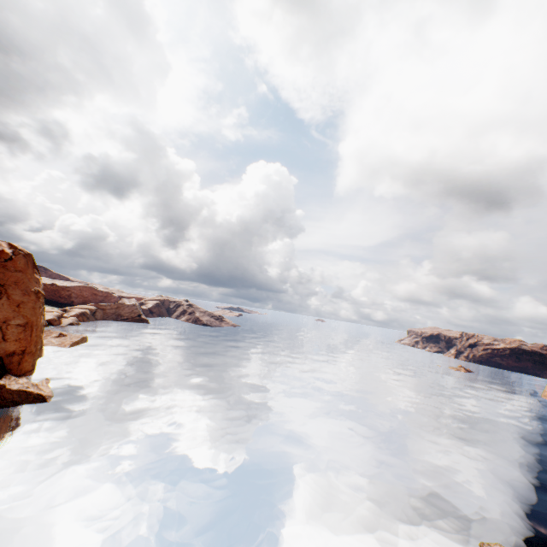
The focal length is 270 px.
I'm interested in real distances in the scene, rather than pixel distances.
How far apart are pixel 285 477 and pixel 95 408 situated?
24.8 meters

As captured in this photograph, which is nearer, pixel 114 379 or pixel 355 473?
pixel 355 473

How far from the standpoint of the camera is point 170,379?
48781 mm

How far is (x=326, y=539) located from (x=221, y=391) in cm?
3005

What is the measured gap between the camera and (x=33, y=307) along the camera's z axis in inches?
1678

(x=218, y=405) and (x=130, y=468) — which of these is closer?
(x=130, y=468)

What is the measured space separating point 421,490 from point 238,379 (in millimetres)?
34912

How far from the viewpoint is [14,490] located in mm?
20078

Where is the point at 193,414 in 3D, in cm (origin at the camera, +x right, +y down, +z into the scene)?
(-1070, 1883, 3662)

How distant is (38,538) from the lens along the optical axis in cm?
1678

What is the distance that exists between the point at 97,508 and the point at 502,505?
36.0 metres

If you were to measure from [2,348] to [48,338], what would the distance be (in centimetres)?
2926

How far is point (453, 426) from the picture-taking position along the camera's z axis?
152 ft

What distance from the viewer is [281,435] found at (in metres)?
34.3

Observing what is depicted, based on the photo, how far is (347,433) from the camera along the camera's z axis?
37469mm

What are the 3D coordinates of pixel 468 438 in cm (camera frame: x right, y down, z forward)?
(3015, 2540, 4222)

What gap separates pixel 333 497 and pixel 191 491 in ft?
40.5

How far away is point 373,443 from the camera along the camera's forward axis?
35.9 meters

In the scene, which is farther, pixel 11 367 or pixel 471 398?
pixel 471 398

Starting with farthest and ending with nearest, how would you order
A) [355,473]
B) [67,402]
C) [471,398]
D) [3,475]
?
[471,398] > [67,402] > [355,473] > [3,475]

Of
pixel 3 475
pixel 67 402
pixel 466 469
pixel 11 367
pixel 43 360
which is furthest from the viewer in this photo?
pixel 43 360

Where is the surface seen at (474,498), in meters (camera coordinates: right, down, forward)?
(19.96, 22.34, 27.12)

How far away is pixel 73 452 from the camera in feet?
82.7
